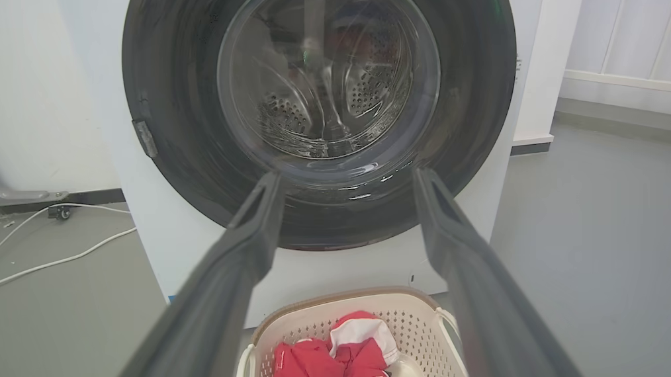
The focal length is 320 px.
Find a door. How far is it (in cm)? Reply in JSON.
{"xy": [347, 174], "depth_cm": 52.7}
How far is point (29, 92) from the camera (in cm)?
85.1
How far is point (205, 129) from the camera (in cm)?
42.2
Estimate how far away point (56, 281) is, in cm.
75.5
